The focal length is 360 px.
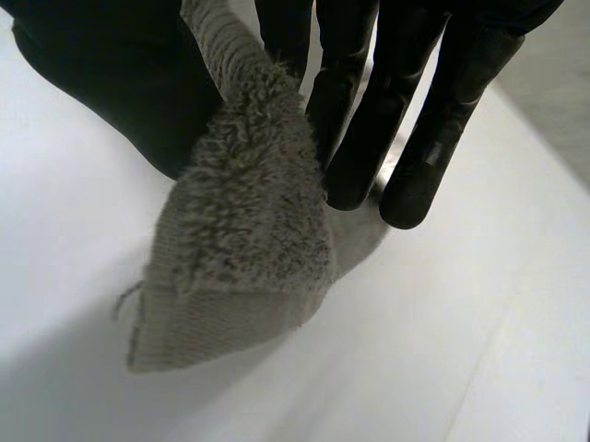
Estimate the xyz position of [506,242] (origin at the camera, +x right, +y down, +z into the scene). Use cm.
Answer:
(26.3, 3.0, 44.2)

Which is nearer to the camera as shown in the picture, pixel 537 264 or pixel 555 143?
pixel 537 264

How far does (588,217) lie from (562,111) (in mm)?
177

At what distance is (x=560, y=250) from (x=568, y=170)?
205 millimetres

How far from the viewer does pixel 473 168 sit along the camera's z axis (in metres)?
0.490

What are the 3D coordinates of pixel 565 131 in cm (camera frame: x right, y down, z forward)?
(45.4, -14.4, 59.6)

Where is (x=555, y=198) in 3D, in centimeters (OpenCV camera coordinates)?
(39.7, -2.9, 54.1)

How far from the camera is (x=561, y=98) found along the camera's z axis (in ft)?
1.905

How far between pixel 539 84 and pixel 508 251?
1.108 ft

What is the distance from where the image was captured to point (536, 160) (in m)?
0.570

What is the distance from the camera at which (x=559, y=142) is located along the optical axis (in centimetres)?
60.8

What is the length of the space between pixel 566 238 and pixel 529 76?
27.9cm

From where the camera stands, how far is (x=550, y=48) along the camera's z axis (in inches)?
22.20

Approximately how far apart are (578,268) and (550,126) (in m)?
0.262

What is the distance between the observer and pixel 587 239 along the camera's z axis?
1.724 ft

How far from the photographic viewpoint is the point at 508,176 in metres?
0.516

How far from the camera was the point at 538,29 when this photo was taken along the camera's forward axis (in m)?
0.563

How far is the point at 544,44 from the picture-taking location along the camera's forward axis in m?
0.567

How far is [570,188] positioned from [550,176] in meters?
0.041
